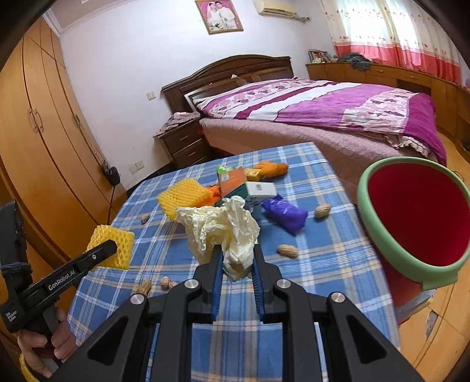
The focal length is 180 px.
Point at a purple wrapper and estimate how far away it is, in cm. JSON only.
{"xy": [283, 213], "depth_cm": 24.7}
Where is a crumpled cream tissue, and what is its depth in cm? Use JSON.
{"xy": [223, 226], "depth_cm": 11.3}
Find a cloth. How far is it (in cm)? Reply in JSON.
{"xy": [313, 274], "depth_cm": 18.5}
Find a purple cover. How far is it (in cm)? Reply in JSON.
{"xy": [337, 112], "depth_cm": 64.6}
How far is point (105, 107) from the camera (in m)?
1.351
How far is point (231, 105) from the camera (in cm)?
157.8
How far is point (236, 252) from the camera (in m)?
0.106
